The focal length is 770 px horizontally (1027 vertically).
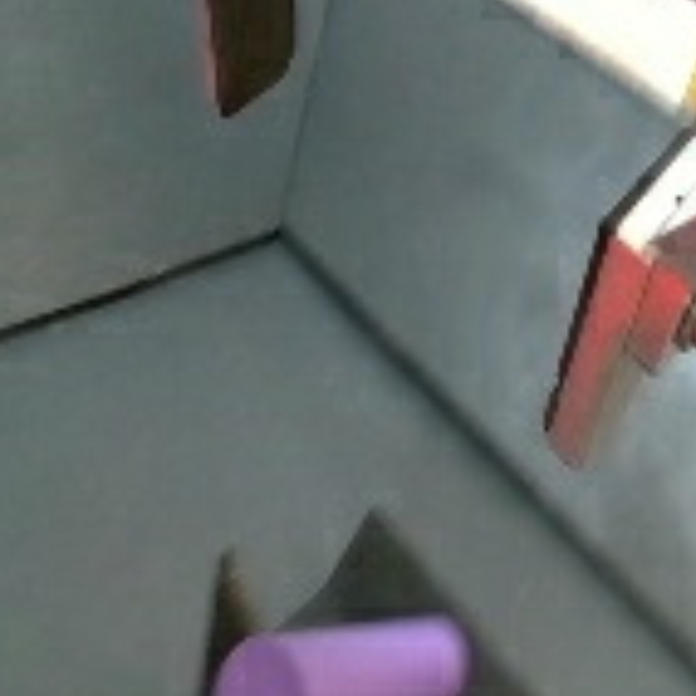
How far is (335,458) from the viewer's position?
0.447m

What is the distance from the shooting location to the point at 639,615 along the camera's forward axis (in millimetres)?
429

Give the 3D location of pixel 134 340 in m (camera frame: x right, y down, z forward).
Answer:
(-0.130, -0.003, 0.467)

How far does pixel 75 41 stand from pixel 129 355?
14.9 centimetres

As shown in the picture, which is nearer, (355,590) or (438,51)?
(355,590)

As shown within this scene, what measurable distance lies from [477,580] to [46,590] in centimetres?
22.0

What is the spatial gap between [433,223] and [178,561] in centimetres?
25.4

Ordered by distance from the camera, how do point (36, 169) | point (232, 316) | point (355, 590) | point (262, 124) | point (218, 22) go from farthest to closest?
point (262, 124) → point (232, 316) → point (36, 169) → point (355, 590) → point (218, 22)

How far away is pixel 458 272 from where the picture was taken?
0.514 m

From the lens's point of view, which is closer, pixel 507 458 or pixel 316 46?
pixel 507 458

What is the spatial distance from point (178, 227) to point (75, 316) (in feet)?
0.271

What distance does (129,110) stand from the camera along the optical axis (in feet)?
1.615

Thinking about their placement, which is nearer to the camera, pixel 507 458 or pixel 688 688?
pixel 688 688

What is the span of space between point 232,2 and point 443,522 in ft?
1.065

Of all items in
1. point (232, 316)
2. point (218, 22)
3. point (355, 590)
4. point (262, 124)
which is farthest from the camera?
point (262, 124)

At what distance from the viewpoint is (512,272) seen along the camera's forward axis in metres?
0.501

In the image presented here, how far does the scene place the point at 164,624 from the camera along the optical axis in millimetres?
351

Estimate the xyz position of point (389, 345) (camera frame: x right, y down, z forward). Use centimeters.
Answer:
(2.8, -0.1, 51.8)

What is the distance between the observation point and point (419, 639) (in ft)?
0.993

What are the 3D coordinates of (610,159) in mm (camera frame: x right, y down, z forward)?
(171, -92, 501)

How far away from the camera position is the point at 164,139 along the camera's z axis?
50.7 cm

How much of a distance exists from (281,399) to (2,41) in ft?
0.733

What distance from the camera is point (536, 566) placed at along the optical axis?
0.434m
